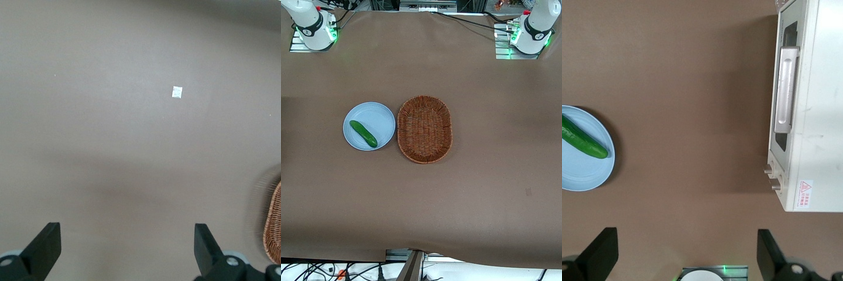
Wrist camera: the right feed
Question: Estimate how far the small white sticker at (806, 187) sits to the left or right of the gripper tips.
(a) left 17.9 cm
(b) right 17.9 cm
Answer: (b)

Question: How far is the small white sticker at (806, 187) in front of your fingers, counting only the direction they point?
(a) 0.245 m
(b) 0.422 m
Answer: (a)

